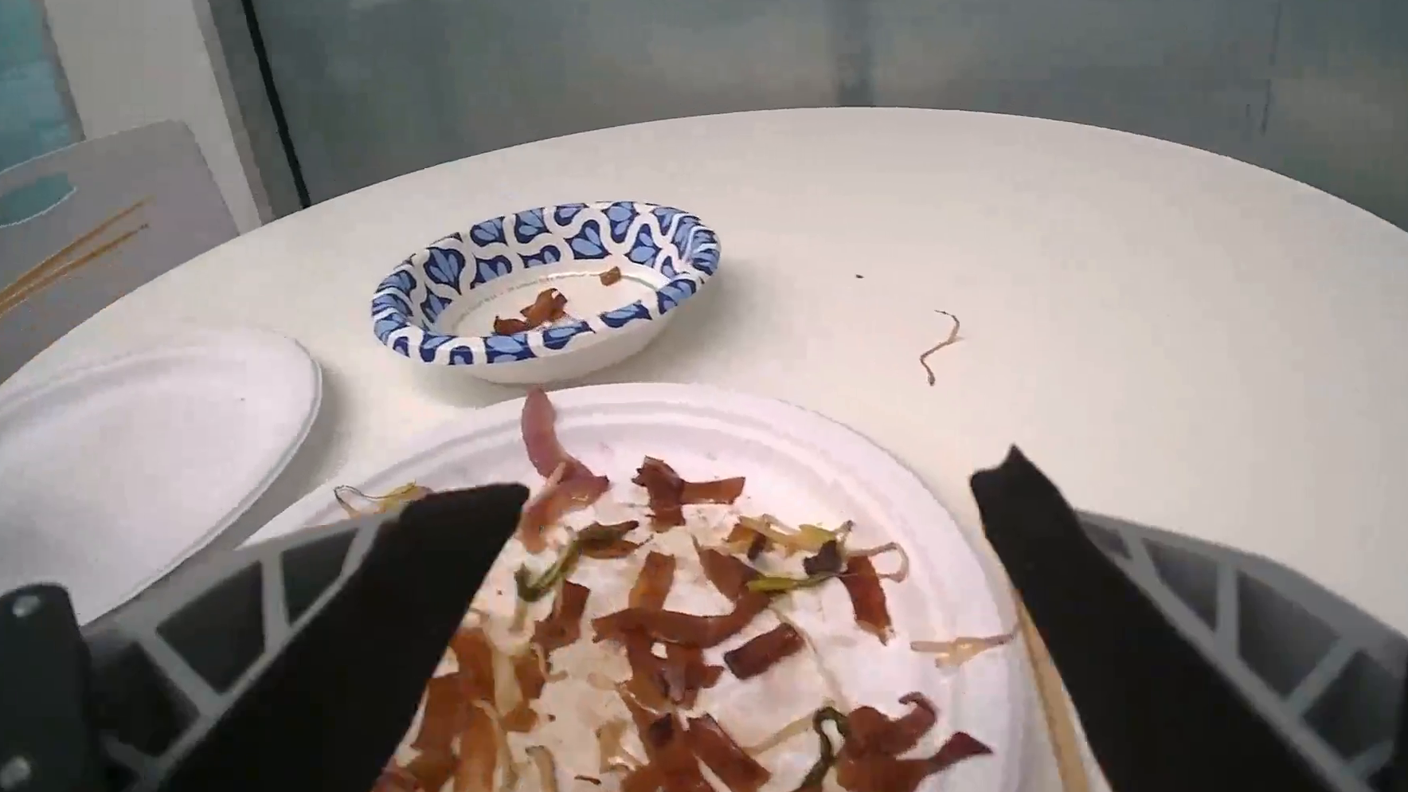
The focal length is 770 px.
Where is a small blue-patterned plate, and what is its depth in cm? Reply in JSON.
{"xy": [624, 261], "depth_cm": 47.4}
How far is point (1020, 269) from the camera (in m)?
0.438
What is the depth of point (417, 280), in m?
0.418
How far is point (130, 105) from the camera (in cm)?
120.4
